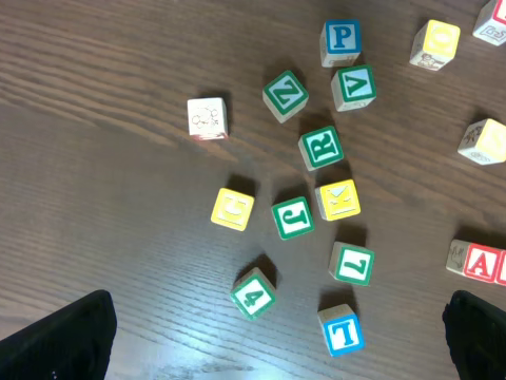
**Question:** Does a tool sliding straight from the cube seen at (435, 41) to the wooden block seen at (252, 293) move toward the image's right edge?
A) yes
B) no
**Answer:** B) no

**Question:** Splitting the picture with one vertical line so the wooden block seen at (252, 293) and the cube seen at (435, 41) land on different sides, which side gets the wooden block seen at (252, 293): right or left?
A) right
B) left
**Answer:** B) left

